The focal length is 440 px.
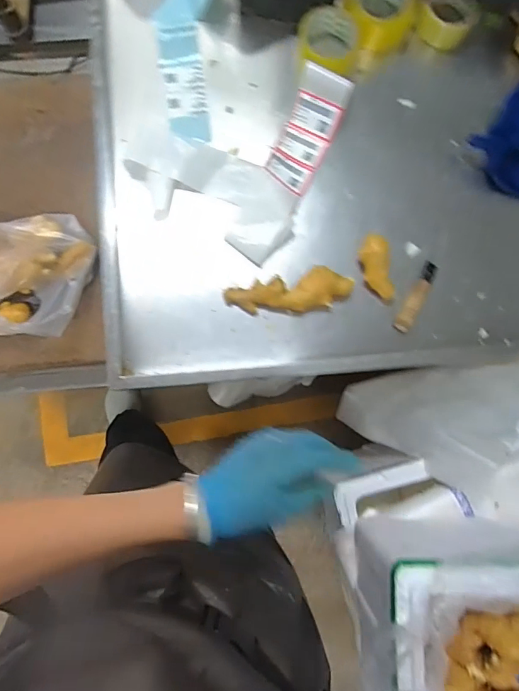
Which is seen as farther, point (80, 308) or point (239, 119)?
point (80, 308)

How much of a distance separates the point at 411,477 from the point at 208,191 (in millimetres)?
571

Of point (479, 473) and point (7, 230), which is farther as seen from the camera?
point (7, 230)

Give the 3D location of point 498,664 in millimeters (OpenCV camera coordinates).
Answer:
(293, 391, 538)

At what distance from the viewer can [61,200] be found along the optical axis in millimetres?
916

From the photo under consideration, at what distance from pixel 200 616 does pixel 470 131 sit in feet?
2.391

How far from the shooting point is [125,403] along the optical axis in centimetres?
129.2

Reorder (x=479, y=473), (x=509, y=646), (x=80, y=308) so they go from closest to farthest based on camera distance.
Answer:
1. (x=509, y=646)
2. (x=479, y=473)
3. (x=80, y=308)

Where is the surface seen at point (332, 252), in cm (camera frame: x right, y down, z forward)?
(10.9, -13.8, 64.7)

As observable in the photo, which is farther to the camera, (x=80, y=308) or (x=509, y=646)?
(x=80, y=308)

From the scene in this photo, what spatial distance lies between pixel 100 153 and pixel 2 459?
1079 millimetres

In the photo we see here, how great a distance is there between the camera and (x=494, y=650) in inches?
21.24

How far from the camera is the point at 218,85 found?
684 mm

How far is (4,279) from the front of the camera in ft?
2.324

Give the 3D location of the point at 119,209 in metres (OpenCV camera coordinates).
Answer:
(-0.205, -0.198, 0.640)

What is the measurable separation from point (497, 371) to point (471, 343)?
7.1 centimetres

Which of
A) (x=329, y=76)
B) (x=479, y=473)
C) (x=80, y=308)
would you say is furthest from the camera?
(x=80, y=308)

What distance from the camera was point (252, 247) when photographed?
2.139 feet

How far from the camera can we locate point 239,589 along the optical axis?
434mm

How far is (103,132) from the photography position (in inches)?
25.50

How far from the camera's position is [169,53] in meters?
0.679

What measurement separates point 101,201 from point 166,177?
0.103m

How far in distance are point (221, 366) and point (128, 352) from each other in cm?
13.2
